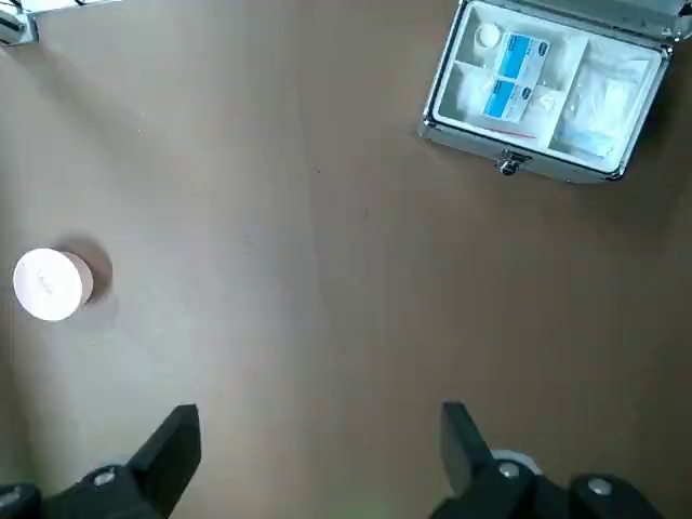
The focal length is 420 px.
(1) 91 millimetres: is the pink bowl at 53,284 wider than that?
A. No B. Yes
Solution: B
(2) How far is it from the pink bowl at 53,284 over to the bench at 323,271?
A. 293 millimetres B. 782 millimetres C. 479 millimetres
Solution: C
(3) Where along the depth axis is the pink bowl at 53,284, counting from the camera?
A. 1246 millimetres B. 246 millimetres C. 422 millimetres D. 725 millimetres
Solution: D
